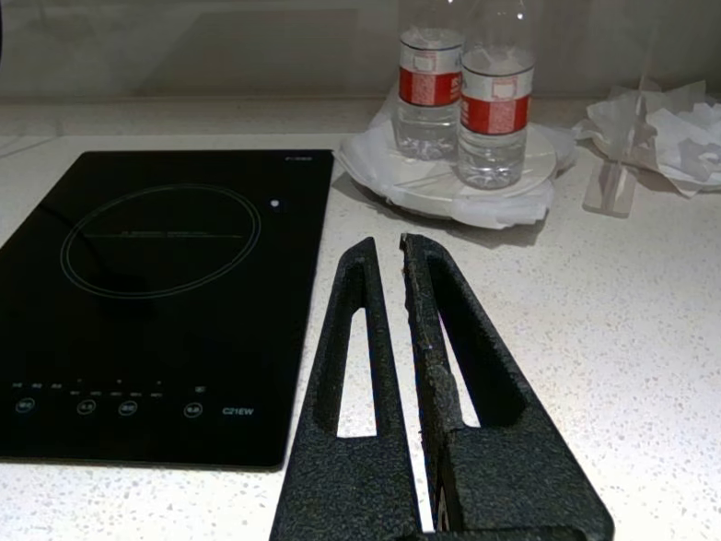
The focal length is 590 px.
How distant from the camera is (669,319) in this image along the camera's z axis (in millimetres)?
486

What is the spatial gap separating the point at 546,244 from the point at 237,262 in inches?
11.46

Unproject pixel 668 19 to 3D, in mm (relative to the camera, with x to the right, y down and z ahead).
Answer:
(345, -282, 669)

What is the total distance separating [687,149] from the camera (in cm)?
62.7

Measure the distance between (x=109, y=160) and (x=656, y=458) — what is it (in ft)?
2.108

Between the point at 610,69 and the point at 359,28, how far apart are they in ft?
0.992

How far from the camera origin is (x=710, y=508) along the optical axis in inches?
14.11

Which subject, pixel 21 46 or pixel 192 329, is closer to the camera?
pixel 192 329

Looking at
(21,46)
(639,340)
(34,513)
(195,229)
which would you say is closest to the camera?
(34,513)

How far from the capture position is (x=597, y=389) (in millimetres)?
432

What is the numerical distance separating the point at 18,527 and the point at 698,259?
577mm

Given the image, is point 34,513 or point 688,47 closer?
point 34,513

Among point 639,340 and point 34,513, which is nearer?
point 34,513

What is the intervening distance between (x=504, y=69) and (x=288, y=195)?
253 millimetres

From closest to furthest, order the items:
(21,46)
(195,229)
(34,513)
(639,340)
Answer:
(34,513), (639,340), (195,229), (21,46)

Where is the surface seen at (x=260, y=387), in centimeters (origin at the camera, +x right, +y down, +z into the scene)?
(-7.4, 8.5, 43.1)

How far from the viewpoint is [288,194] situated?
63.9 cm

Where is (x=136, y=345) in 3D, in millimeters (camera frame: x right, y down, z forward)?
(-178, 59, 466)

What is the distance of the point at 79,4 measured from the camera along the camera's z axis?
68.4 cm

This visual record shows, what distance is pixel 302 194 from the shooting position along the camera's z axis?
639 mm

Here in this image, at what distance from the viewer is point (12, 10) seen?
0.693 metres

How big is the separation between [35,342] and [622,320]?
47.6 centimetres

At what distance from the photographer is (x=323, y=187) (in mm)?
648
